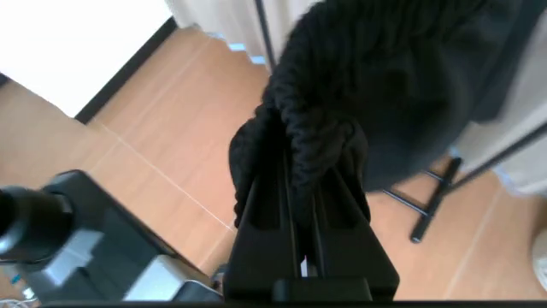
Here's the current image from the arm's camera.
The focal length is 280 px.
Camera distance of the surface at (513, 257)?
Options: 1.03 meters | 1.89 meters
1.03 meters
Does the surface at (203, 107) appear closer to the camera than the surface at (475, 236) in this picture?
Options: No | Yes
No
How far off is the surface at (91, 22) from whoever took this picture?
Options: 1.37 meters | 2.17 meters | 0.87 meters
1.37 meters
What's the depth to the surface at (178, 190)?
Options: 1.99 meters | 1.37 meters
1.37 meters
What's the z-distance of the surface at (20, 168) from the camera?
Options: 0.78 meters | 3.13 meters | 1.56 meters
1.56 meters
distance camera the surface at (197, 168)
Options: 1.41 meters | 3.57 meters | 2.25 meters
1.41 meters
